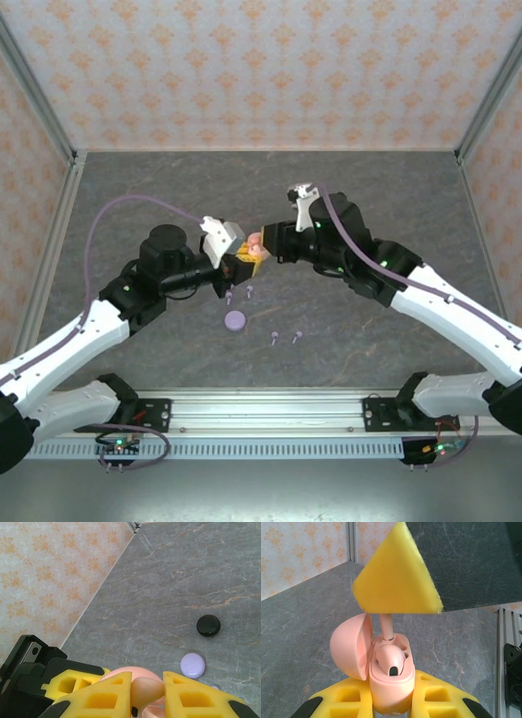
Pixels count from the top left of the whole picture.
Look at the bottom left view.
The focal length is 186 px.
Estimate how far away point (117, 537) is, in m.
0.795
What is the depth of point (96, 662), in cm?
51.5
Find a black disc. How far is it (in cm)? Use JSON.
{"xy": [208, 626], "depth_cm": 38.3}
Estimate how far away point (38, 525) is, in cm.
57.2
